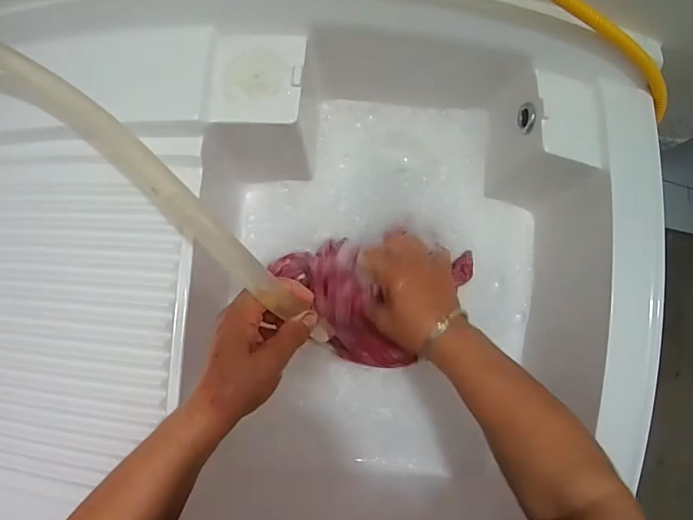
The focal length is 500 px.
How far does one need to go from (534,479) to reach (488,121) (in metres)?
0.405

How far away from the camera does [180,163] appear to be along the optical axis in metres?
0.440

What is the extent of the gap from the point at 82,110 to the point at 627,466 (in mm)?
598

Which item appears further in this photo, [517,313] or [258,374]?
[517,313]

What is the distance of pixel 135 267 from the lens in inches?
16.39

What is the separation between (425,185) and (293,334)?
28.6cm

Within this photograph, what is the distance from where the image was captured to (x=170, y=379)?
416 millimetres

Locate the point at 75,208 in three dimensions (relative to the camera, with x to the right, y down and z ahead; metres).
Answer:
(-0.250, -0.055, 0.419)

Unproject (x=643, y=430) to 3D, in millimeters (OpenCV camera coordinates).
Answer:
(307, 155, 417)

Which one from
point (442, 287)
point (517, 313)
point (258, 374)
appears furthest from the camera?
point (517, 313)

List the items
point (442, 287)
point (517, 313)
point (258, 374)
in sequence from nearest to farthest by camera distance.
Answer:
point (258, 374) < point (442, 287) < point (517, 313)

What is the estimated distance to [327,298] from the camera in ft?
1.604

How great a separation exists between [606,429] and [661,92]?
354mm

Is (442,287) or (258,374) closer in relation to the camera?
(258,374)

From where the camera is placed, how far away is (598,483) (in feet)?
1.001

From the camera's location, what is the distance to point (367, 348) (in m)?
0.519

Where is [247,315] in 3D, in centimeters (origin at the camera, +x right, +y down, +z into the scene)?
(-7.5, 4.2, 37.2)

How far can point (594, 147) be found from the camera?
1.498ft

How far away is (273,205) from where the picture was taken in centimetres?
59.9

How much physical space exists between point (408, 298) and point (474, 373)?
9.0 cm

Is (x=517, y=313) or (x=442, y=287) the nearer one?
(x=442, y=287)

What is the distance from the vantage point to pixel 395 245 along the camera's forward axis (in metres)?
0.486

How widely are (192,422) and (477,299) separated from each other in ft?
1.259
